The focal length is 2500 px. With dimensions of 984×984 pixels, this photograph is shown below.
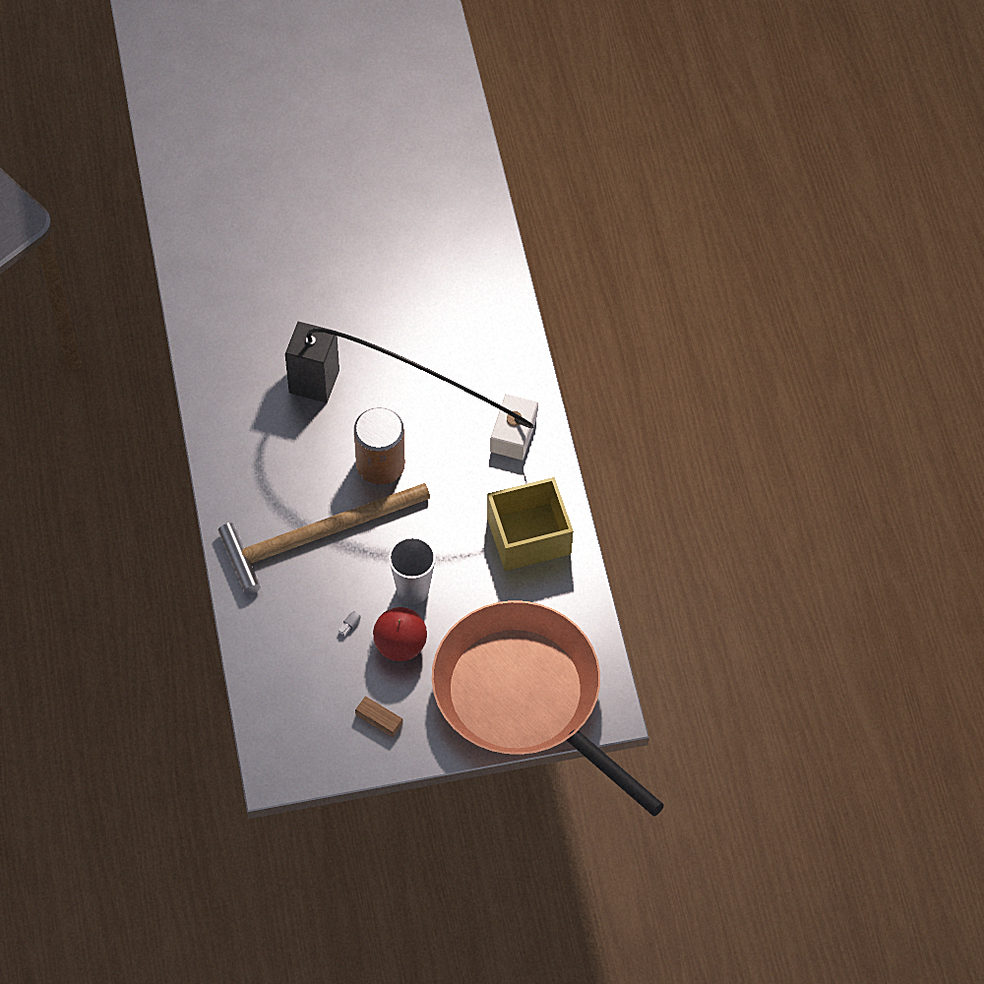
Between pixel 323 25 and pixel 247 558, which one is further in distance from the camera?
pixel 323 25

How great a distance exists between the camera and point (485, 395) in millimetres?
3818

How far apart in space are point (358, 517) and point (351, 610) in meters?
0.144

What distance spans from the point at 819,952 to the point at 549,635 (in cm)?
93.3

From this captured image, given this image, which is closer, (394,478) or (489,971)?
(394,478)

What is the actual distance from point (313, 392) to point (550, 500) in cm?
40.0

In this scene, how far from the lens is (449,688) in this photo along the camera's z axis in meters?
3.570

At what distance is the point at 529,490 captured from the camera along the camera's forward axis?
3.671 m

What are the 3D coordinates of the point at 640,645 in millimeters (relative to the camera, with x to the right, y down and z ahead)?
(265, 273, 4461)

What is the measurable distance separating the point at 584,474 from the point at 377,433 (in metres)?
1.033

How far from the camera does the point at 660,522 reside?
458.3cm

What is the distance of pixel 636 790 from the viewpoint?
3.434m

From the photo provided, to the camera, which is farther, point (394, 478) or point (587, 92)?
point (587, 92)

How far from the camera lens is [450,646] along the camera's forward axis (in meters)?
3.578

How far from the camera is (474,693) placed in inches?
140.60

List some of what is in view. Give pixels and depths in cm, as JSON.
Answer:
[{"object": "hammer", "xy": [309, 533], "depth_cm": 367.0}, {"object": "plug", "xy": [349, 623], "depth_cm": 361.3}]

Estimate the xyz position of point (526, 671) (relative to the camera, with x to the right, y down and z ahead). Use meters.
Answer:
(0.050, 0.258, 3.589)

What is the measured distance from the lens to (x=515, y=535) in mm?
3697
